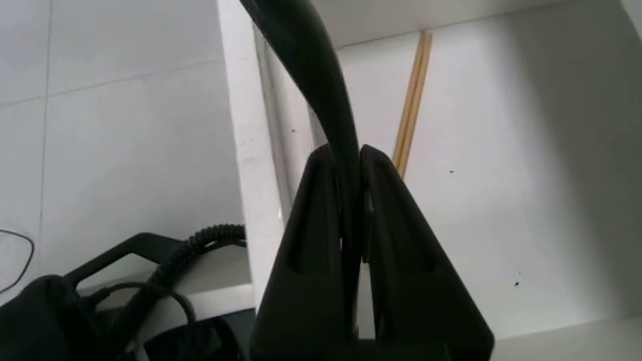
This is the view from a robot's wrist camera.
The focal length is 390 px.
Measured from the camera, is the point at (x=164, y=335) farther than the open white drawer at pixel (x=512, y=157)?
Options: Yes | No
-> Yes
